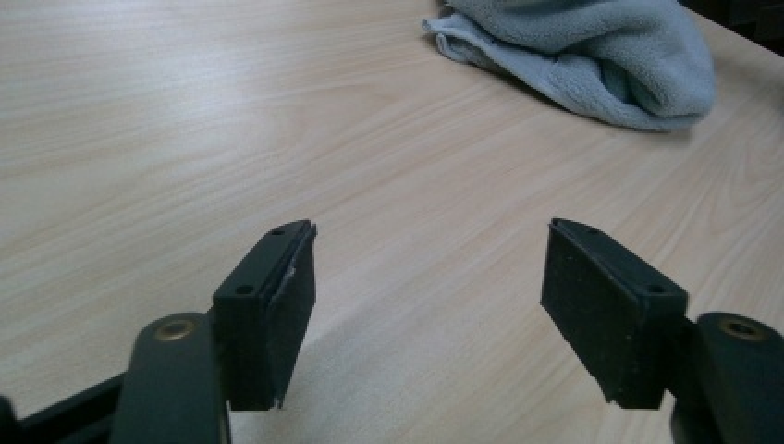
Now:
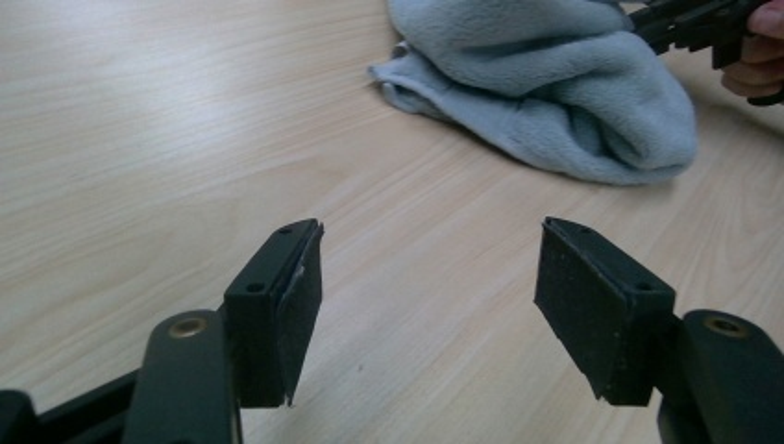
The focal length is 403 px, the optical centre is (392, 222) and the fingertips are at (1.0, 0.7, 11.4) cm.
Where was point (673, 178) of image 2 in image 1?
[692, 126]
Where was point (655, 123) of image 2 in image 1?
[676, 75]
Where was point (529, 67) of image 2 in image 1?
[565, 25]
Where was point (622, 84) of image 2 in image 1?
[648, 39]
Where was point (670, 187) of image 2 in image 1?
[687, 133]
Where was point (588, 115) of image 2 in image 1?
[617, 67]
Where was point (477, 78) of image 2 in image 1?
[519, 36]
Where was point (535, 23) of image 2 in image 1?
out of view
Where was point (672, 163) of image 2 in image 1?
[688, 112]
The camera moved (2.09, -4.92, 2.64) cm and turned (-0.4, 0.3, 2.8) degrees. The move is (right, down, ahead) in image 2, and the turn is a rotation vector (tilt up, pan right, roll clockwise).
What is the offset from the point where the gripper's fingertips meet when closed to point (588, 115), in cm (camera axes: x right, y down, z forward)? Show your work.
Match in image 1: (617, 67)
Lens distortion: small
With the camera's turn undone = (617, 67) rotated by (0.4, -0.3, -2.8) degrees = (607, 53)
Disparity in y = 53 − 115 = -62 px
Pixels from centre = 53 − 222 = -169 px
Depth = (focal length × move down − pixels from centre × move ahead) / disparity = (403 × (-4.92) − (-169) × 2.64) / (-62) = (-1982.76 − (-446.16)) / (-62) = -1536.6 / (-62) = 24.8 cm
Right of the camera ≈ 12.2 cm
Down from the camera ≈ -6.6 cm
Offset = (right, down, depth) − fingertips = (12.2, -6.6, 24.8) − (1.0, 0.7, 11.4) = (11.2, -7.3, 13.4) cm
Would closing now pinch that exact spot? no
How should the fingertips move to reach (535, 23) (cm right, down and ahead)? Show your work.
Match in image 1: out of view, so can't triangulate
Depth ≈ 21.6 cm
Right of the camera = (x − centre x) × depth / focal length = (535 − 392) × 21.6 / 403 = 7.7 cm
Down from the camera = (y − centre y) × depth / focal length = (23 − 222) × 21.6 / 403 = -10.7 cm
Offset = (right, down, depth) − fingertips = (7.7, -10.7, 21.6) − (1.0, 0.7, 11.4) = (6.7, -11.4, 10.2) cm
Would closing now pinch that exact spot? no
